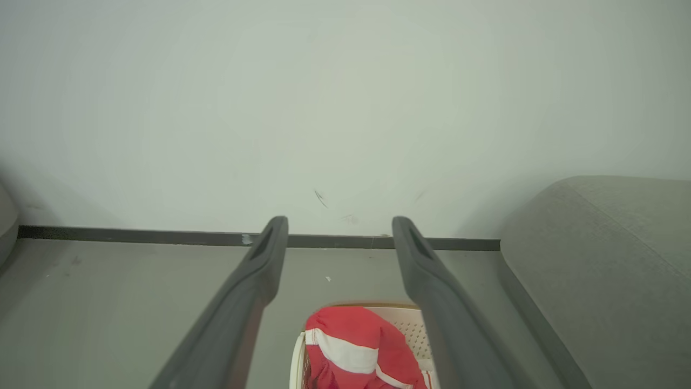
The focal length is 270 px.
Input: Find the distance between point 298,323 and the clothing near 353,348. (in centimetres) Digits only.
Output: 23.0
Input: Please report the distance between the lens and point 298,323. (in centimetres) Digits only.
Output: 54.4
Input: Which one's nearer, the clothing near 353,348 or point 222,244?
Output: clothing near 353,348
